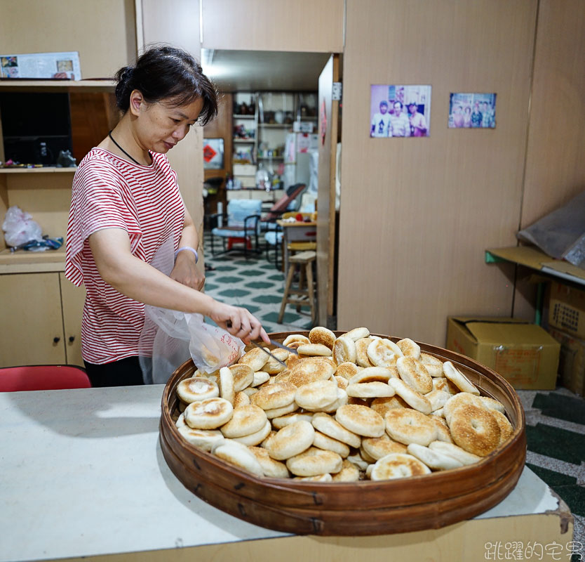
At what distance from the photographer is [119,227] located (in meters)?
1.22

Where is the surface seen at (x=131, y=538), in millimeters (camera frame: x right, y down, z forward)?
(-267, 427, 846)

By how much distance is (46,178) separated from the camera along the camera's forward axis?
344cm

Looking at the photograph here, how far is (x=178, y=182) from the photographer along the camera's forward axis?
3248 millimetres

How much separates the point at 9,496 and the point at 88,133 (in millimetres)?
2989

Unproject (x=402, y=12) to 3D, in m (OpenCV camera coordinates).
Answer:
(0.69, -1.68, 3.19)

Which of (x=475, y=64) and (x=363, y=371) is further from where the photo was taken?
(x=475, y=64)

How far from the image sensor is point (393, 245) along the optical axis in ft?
11.4

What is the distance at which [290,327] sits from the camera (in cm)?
464

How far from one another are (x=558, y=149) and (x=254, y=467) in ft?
11.1

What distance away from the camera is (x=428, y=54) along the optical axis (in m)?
3.24

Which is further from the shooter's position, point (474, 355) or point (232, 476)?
point (474, 355)

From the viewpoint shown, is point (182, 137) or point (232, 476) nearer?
point (232, 476)

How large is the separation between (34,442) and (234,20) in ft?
9.06

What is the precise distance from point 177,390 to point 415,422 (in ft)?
1.76

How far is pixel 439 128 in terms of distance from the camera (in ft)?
11.0

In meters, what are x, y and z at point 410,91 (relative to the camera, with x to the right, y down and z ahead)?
(0.76, -1.22, 3.28)

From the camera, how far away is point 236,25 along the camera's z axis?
122 inches

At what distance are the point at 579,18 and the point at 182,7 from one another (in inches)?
99.2

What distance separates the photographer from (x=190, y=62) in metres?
1.39

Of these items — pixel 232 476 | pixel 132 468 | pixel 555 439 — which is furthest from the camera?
pixel 555 439

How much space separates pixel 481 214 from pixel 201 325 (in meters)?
2.73

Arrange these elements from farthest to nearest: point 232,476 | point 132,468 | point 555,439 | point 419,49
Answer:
point 419,49 > point 555,439 > point 132,468 > point 232,476
